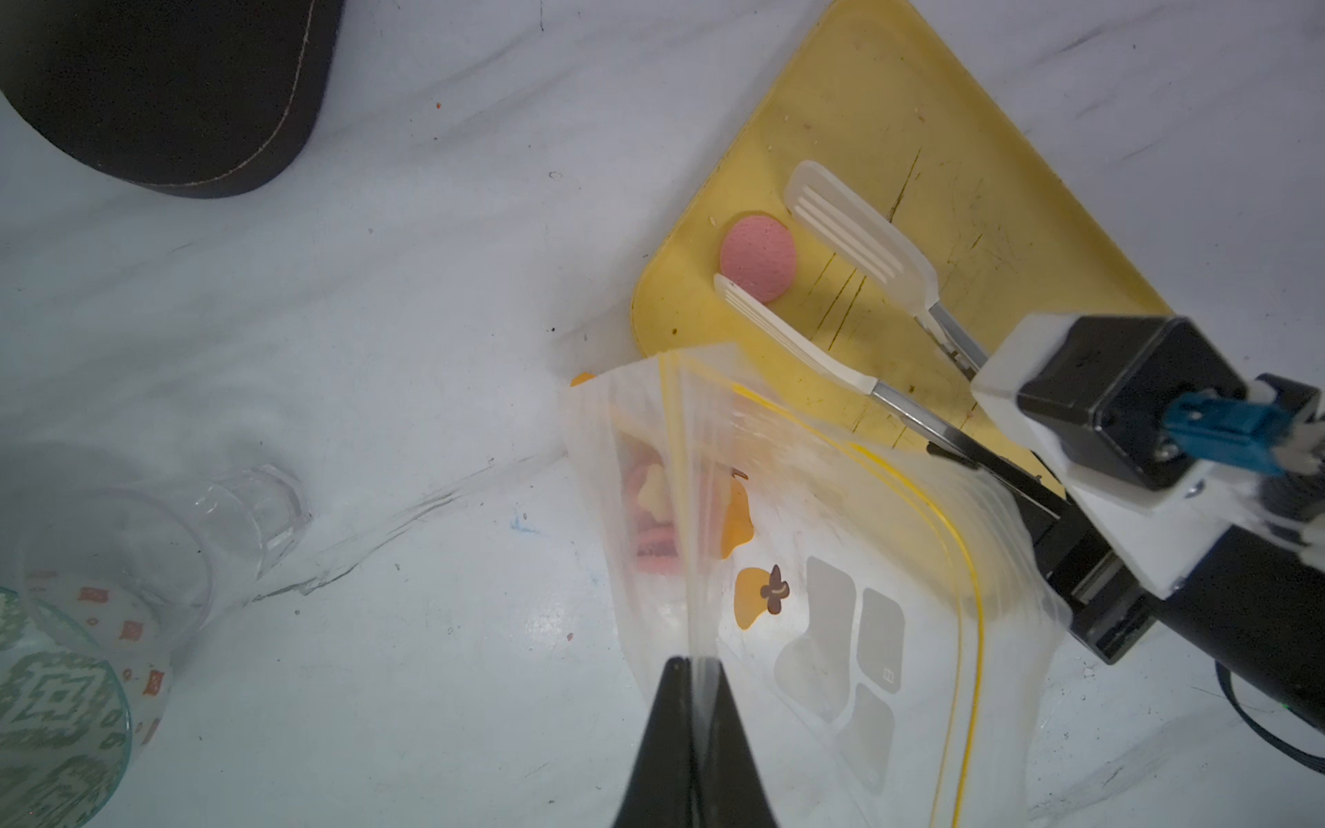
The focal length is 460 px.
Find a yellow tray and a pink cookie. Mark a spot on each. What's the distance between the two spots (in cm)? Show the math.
Yellow tray: at (876, 105), depth ~ 25.2 cm
Pink cookie: at (756, 257), depth ~ 25.1 cm
Offset across the image ~ 10.1 cm
Depth offset = 25.2 - 25.1 = 0.1 cm
Total distance = sqrt(offset across the image**2 + depth offset**2) = sqrt(10.1**2 + 0.1**2) = 10.1 cm
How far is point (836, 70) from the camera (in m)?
0.246
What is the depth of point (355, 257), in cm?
22.6
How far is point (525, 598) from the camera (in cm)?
26.4
